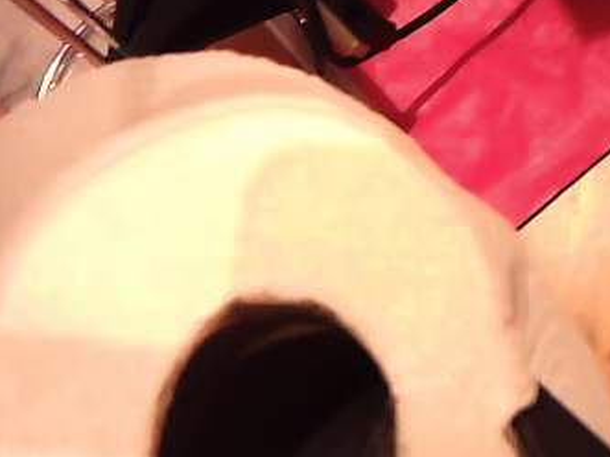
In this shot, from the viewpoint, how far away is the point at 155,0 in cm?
32.6

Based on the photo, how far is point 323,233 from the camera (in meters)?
0.11

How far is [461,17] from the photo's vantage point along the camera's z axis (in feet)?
1.14

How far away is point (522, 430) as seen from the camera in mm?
105

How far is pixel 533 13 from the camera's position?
338 millimetres

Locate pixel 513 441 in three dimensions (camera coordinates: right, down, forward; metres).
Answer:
(0.026, 0.027, 0.103)

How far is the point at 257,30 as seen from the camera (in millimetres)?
375

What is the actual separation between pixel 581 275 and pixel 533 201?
3.4cm

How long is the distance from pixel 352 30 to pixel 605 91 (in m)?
0.11

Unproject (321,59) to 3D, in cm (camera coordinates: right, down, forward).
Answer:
(0.7, -6.8, 33.5)

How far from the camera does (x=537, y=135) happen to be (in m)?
0.32

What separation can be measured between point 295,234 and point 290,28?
0.27m

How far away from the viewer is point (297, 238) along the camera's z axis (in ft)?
0.35

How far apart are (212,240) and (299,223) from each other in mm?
11

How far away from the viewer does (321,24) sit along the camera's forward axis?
30.6 cm

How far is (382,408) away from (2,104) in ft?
1.10

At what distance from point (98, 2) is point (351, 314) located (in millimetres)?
338

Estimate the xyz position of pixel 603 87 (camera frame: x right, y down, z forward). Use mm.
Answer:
(119, -57, 321)
